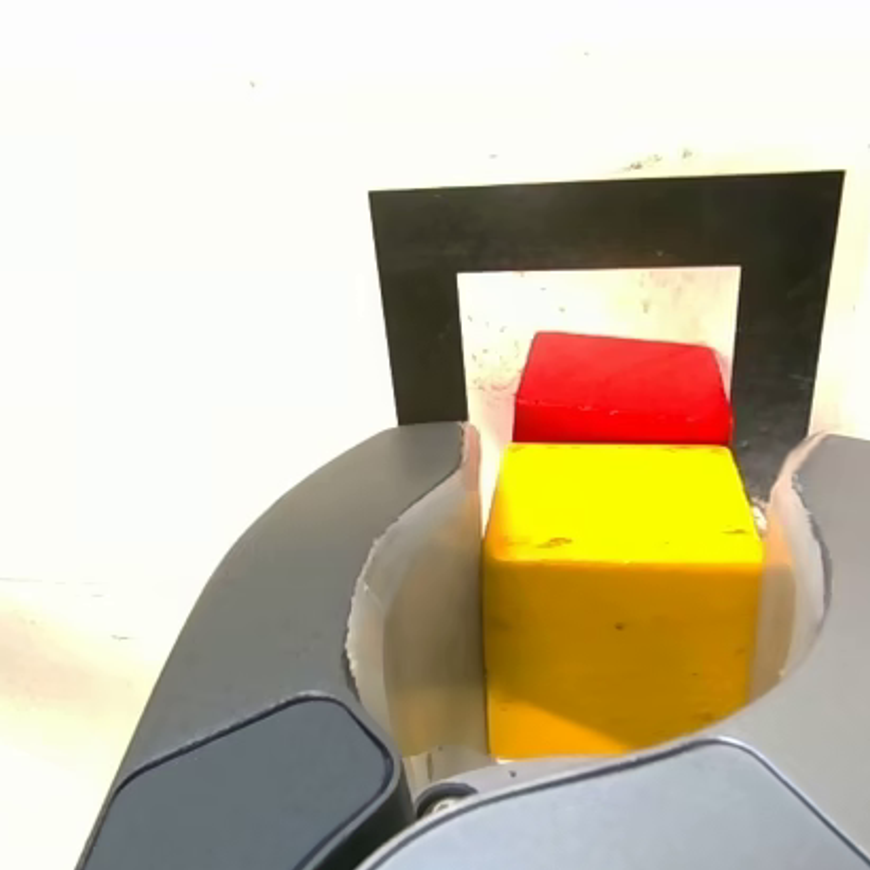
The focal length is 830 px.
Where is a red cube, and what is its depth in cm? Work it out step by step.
Position in the image: (593, 390)
Edge pixels: (519, 386), (726, 394)
Apparent size = √((726 - 519)² + (394 - 386)²) = 207 px
Real size ≈ 4.0 cm
Depth = focal length × real size / apparent size = 830 × 4.0 / 207 = 16.0 cm
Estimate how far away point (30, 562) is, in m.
0.252
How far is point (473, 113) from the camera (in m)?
0.167
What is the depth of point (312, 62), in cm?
16.7
